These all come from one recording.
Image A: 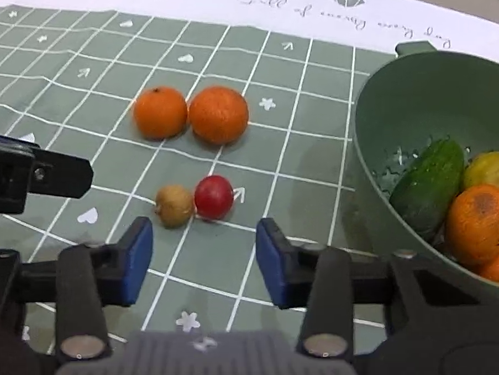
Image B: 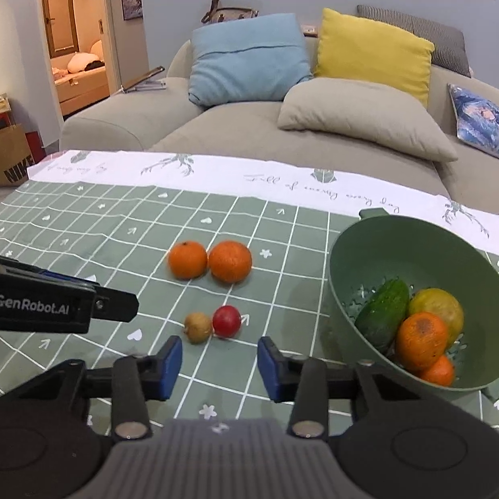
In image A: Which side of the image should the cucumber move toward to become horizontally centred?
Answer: left
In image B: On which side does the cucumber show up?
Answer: right
